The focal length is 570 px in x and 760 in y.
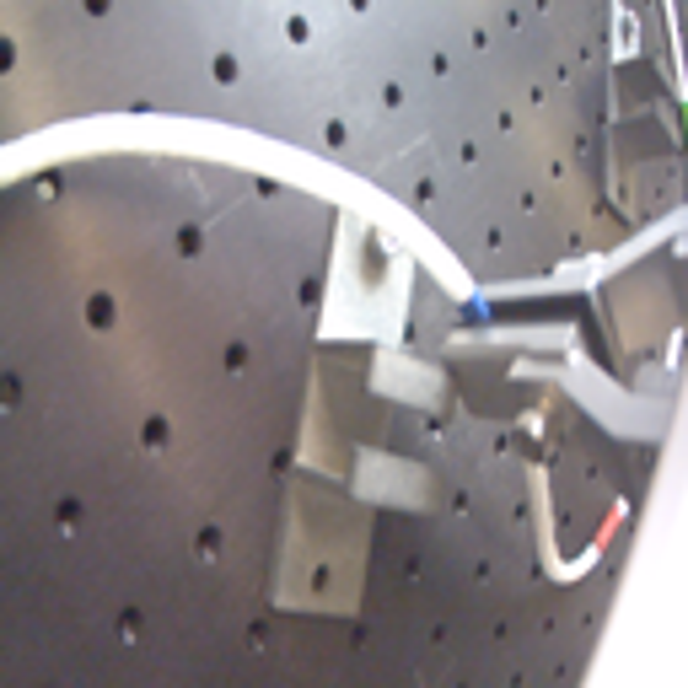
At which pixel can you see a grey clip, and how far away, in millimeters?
(352, 405), 147 millimeters

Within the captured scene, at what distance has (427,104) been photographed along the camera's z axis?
0.173m

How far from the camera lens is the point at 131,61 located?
0.387ft

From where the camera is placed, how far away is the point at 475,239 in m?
0.186

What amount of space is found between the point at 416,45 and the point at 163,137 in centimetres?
9.5

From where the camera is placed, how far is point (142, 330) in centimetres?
12.2

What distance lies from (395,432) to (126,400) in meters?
0.079

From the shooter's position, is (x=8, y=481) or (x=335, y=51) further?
(x=335, y=51)

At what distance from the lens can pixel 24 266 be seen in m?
0.106

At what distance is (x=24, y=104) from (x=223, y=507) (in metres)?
0.084

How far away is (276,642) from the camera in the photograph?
142 millimetres

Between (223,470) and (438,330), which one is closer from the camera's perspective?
(223,470)

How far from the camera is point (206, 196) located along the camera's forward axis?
13.1 centimetres

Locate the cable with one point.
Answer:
(217, 142)

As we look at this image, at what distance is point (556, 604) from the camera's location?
0.725 ft

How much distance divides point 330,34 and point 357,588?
11.8 centimetres

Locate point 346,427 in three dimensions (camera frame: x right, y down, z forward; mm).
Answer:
(-1, 16, 147)

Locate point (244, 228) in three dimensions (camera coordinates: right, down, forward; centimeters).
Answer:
(-2.6, -2.2, 13.6)

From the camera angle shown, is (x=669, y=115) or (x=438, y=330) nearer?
(x=438, y=330)
